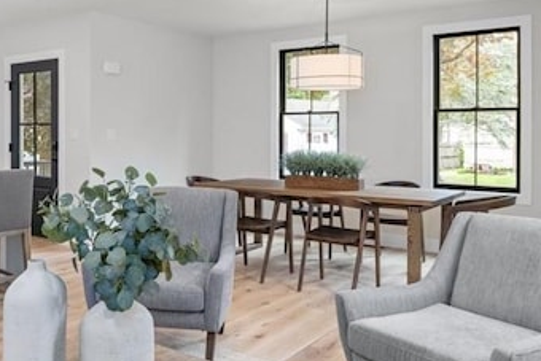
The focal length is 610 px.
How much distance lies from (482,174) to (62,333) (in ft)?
17.4

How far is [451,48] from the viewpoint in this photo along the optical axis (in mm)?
6289

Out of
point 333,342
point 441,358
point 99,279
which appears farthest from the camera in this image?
point 333,342

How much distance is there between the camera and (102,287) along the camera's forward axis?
1.61 metres

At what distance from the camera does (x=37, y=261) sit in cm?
161

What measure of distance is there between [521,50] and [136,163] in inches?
155

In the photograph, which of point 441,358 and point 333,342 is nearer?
point 441,358

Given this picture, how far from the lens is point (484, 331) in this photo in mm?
2488

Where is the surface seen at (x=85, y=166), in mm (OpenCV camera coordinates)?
(-1887, -143, 5985)

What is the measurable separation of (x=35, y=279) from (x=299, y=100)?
581cm

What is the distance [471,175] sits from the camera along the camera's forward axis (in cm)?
628

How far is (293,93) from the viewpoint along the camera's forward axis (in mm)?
7211

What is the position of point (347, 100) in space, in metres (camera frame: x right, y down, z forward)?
(0.83, -0.88, 6.80)

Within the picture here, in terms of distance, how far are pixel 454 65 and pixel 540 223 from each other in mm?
3884

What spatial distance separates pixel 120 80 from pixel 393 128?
2.93m

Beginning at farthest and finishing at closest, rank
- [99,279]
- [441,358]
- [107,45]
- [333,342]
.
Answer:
[107,45] → [333,342] → [441,358] → [99,279]

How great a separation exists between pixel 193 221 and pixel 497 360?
189 cm

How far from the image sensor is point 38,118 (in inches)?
253

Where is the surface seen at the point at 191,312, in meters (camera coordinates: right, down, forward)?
(-0.40, 0.66, 3.07)

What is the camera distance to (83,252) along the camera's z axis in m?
1.63

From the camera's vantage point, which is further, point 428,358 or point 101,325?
point 428,358

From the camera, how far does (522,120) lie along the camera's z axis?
595 centimetres

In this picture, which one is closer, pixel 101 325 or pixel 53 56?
pixel 101 325
